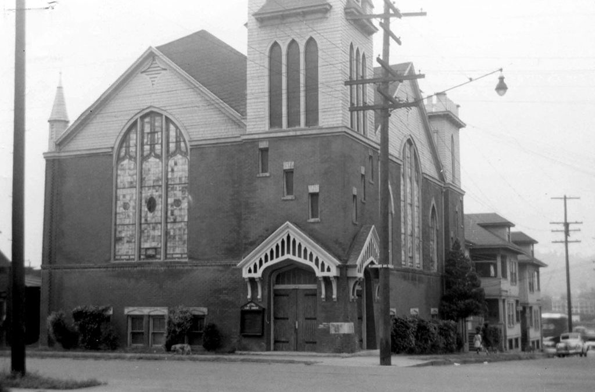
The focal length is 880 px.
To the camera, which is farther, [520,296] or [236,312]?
[520,296]

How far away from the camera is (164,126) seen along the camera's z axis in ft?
129

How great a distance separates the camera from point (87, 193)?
133ft

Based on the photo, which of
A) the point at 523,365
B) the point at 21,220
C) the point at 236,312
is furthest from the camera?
the point at 236,312

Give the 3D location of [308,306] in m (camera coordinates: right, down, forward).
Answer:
(0.43, 4.43, 35.22)

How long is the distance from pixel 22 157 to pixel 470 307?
34578 mm

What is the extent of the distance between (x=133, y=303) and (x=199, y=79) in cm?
1039

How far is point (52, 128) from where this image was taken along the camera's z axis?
41.5 meters

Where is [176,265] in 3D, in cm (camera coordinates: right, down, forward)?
(-527, 305, 3831)

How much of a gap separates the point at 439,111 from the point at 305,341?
83.1 feet

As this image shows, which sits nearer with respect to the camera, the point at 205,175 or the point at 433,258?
the point at 205,175

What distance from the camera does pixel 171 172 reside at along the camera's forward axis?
39.1 m

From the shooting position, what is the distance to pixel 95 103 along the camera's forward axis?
40531 millimetres

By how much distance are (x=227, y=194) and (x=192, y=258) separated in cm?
320

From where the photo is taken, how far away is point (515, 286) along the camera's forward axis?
2569 inches

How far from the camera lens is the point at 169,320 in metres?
37.2

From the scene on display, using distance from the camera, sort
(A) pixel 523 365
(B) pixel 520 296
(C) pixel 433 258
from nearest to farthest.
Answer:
1. (A) pixel 523 365
2. (C) pixel 433 258
3. (B) pixel 520 296

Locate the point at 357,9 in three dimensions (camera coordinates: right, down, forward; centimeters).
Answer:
(249, -773, 3634)

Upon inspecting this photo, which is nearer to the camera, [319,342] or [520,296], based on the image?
[319,342]

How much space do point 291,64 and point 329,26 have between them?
2186 mm

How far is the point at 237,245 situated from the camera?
37.3 meters

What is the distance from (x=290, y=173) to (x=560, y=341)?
32343 mm

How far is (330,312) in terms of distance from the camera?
112 feet
